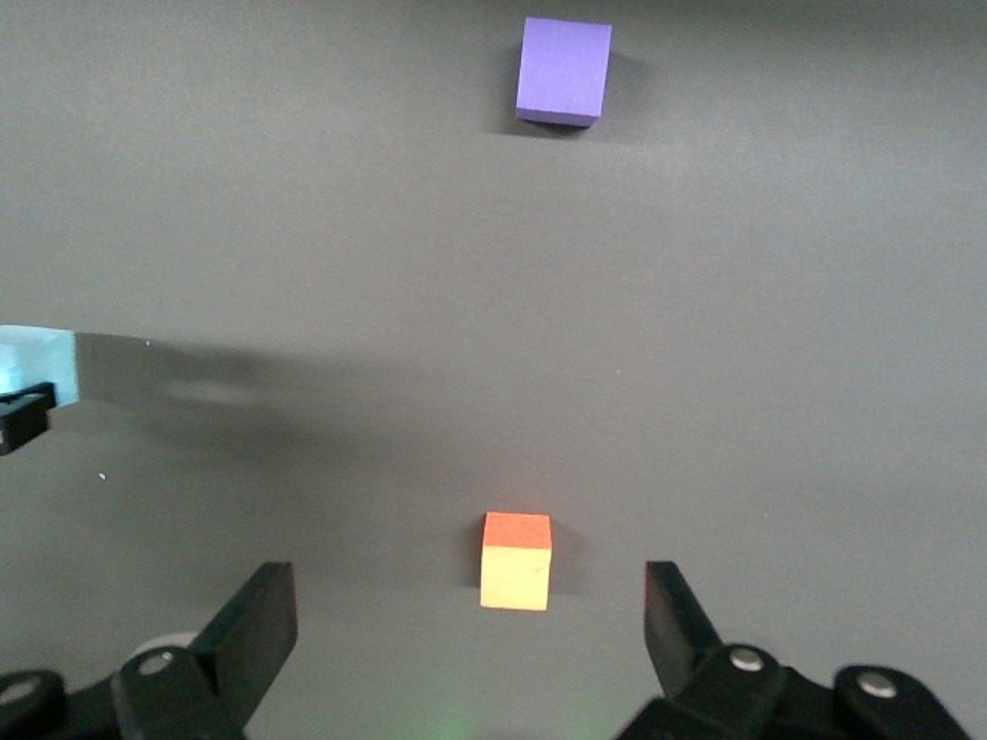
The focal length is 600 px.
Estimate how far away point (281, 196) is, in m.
0.499
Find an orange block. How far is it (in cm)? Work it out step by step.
Position in the image: (515, 563)
Edges: (513, 607), (519, 513)
Span in pixels = √((519 − 513)² + (607 − 513)²) = 94 px
Actual span ≈ 8.2 cm
Depth = focal length × actual span / span in pixels = 600 × 8.2 / 94 = 52.3 cm
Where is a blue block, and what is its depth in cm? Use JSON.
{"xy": [36, 355], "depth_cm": 47.5}
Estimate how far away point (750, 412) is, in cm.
53.0
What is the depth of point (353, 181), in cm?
49.3
